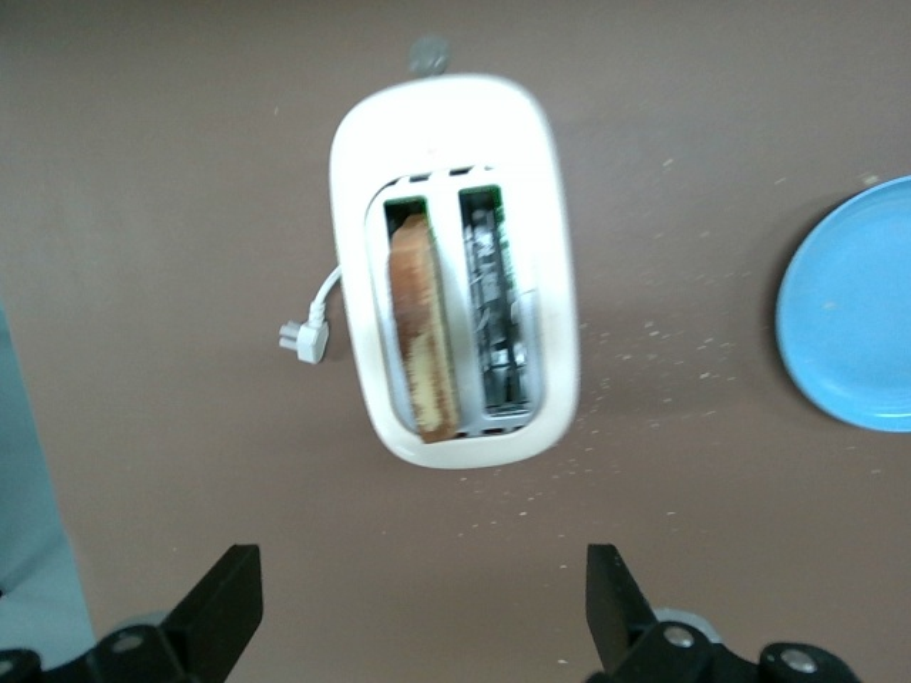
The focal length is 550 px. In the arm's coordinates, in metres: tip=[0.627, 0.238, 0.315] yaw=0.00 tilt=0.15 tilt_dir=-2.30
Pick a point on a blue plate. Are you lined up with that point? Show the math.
Blue plate: pixel (846, 288)
Going straight down, the gripper lands at: (470, 399)
Gap right in the image ≈ 0.287 m
Gap up in the image ≈ 0.049 m
Image right, in the arm's axes = (cos(yaw), sin(yaw)) = (cos(0.00), sin(0.00)) = (1.000, 0.000)
Image up, in the arm's axes = (-sin(yaw), cos(yaw)) = (0.000, 1.000)
Move = gap right × image right + gap up × image up = 0.287 × (1.000, 0.000) + 0.049 × (0.000, 1.000) = (0.287, 0.049) m
Target = tip + move = (0.627, 0.238) + (0.287, 0.049) = (0.914, 0.287) m
Length of the move = √(0.287² + 0.049²) = 0.291 m
Lined up (within 0.02 m)? 0.291 ≥ 0.02, so no
